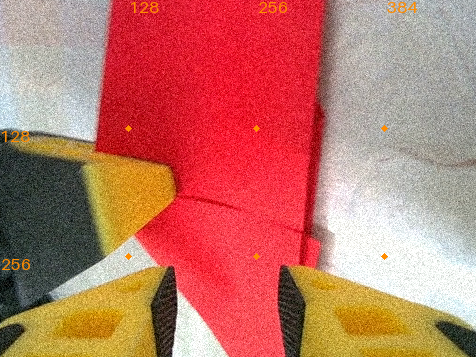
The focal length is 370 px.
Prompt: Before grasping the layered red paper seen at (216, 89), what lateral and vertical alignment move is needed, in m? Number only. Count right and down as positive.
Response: [-0.004, -0.028]

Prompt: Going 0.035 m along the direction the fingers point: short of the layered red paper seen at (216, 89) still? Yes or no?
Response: yes

